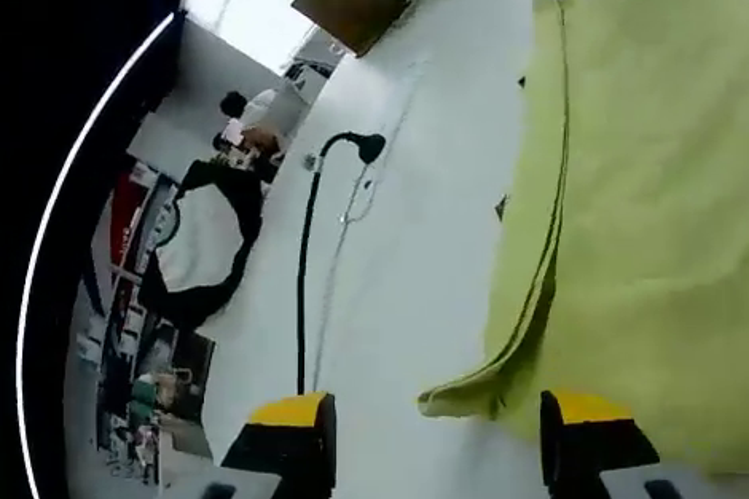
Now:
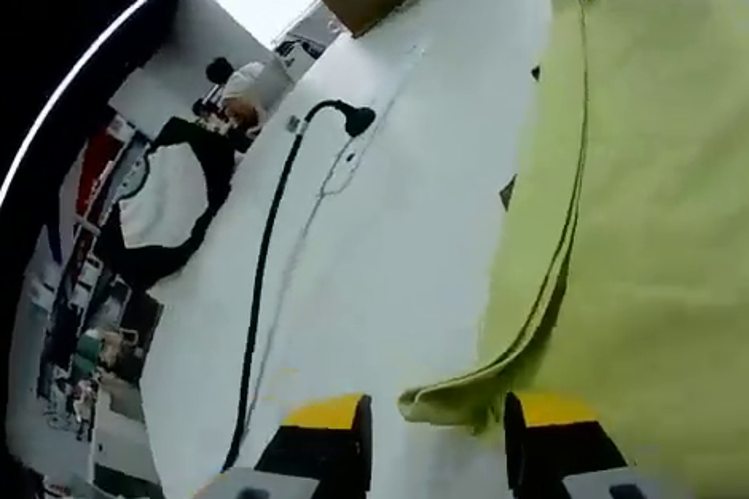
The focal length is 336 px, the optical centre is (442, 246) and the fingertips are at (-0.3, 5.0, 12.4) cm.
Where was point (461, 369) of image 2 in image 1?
[467, 370]
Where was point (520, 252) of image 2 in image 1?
[510, 261]
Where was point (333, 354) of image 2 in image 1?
[371, 369]
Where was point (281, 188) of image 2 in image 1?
[308, 221]
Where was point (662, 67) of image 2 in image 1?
[639, 53]
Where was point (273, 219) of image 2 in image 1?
[305, 249]
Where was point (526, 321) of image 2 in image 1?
[517, 324]
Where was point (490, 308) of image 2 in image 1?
[489, 315]
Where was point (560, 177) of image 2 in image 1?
[543, 184]
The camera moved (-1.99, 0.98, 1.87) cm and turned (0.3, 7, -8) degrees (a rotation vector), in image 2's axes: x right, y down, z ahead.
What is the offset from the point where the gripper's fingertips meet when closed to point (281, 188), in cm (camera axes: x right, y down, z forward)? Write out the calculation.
Match in image 1: (308, 221)
Lens distortion: too large to triangulate
Depth by eye ≈ 27.1 cm
Right of the camera ≈ -14.3 cm
Down from the camera ≈ -5.1 cm
Offset = (right, down, depth) − fingertips = (-14.3, -5.1, 27.1) − (-0.3, 5.0, 12.4) = (-14.0, -10.1, 14.7) cm
Would closing now pinch that exact spot? no
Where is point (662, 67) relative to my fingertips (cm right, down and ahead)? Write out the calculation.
Match in image 1: (639, 53)
Lens distortion: too large to triangulate
Depth by eye ≈ 16.0 cm
Right of the camera ≈ 14.3 cm
Down from the camera ≈ -11.6 cm
Offset = (right, down, depth) − fingertips = (14.3, -11.6, 16.0) − (-0.3, 5.0, 12.4) = (14.6, -16.6, 3.6) cm
Would closing now pinch that exact spot? no
